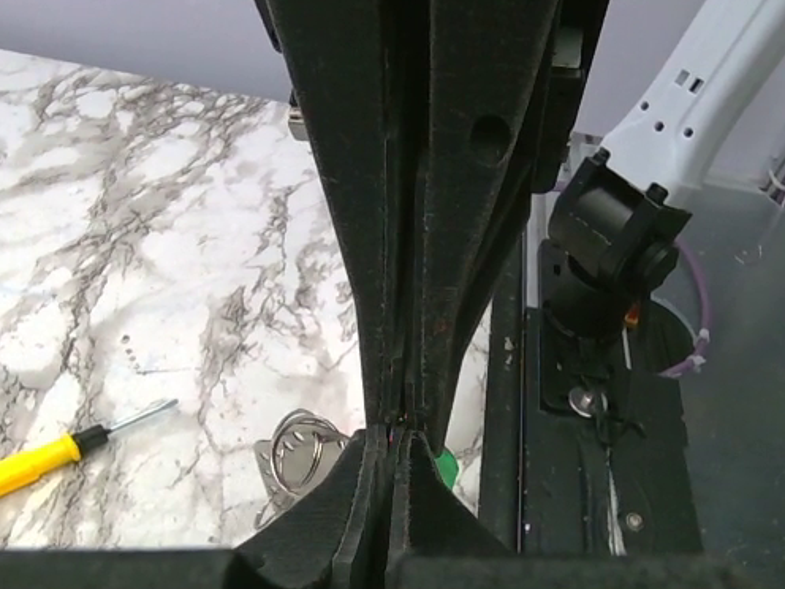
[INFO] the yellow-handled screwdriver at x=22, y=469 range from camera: 371 millimeters
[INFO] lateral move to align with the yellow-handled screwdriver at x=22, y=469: left 233 millimeters
